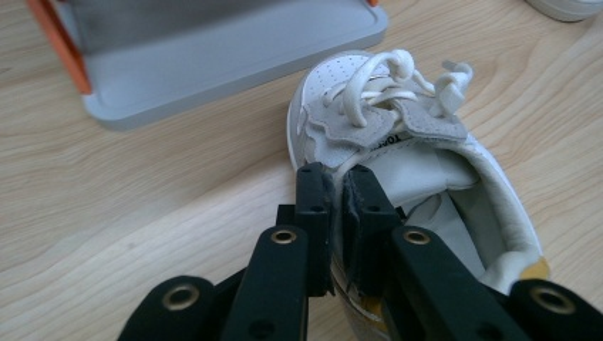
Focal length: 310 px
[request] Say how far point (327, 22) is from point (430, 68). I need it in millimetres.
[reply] Approx. 93mm
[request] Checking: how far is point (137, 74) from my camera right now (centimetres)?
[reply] Approx. 22.3cm
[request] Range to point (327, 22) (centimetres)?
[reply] Approx. 25.9cm
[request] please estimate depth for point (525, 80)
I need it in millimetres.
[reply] Approx. 251mm
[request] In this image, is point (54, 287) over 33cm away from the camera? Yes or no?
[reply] No
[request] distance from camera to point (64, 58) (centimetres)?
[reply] Approx. 19.5cm
